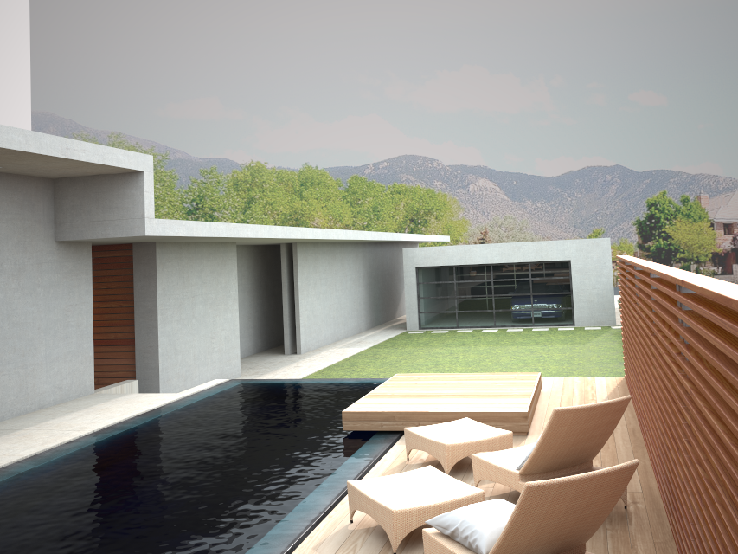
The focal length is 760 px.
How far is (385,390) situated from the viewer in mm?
9663

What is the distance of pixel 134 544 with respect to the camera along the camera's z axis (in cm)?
560

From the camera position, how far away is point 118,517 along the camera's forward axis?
6218 mm

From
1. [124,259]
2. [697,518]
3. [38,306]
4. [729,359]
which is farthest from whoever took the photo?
[124,259]

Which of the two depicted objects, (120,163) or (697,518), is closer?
(697,518)

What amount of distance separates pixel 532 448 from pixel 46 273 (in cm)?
805

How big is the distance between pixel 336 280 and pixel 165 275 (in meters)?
9.94

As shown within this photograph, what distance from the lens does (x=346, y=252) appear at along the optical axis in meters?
24.9

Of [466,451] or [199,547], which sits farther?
[466,451]

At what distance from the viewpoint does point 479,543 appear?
13.9 feet

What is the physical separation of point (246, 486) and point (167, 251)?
27.0ft

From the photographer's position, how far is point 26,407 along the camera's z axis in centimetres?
1076

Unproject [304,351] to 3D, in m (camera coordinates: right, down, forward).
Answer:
(-1.72, 1.98, 21.04)

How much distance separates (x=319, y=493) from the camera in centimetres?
652

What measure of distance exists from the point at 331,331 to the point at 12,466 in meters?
15.5

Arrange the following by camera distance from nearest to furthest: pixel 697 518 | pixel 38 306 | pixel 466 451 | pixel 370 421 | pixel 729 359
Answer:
1. pixel 729 359
2. pixel 697 518
3. pixel 466 451
4. pixel 370 421
5. pixel 38 306

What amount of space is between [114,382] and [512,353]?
930cm

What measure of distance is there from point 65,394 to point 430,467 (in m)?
7.40

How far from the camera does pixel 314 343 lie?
2178 centimetres

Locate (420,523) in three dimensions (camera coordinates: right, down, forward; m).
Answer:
(0.34, 1.59, 5.17)

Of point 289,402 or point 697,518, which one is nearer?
point 697,518

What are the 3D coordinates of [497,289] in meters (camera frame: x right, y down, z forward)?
(4.27, 0.41, 25.37)

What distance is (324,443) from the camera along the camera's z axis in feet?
26.9
